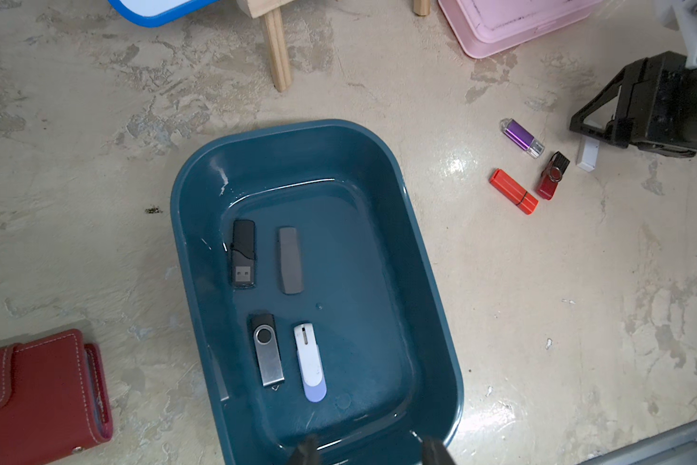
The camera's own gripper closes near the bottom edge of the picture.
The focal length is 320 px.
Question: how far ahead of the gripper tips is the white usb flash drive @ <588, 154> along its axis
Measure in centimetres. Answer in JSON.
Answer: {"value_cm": 32.7}

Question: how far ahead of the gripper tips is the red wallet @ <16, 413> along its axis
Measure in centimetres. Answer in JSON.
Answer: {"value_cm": 8.7}

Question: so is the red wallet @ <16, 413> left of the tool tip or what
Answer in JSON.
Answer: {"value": true}

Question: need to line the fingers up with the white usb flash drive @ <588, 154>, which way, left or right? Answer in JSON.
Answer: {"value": "right"}

